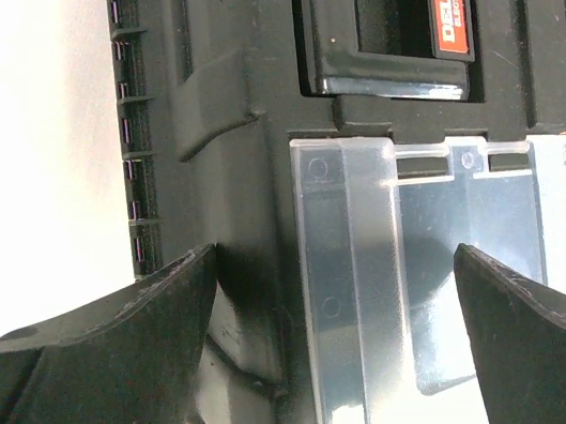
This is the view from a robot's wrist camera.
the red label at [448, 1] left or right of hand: Right.
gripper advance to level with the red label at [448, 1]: 0.113 metres.
